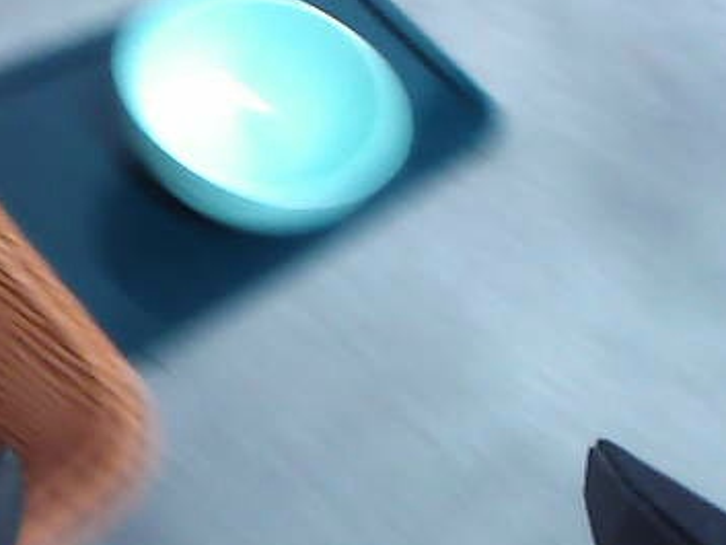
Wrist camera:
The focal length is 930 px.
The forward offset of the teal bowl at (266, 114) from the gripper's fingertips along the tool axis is 34.8 cm.
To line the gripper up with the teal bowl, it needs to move 2.2 cm to the left.
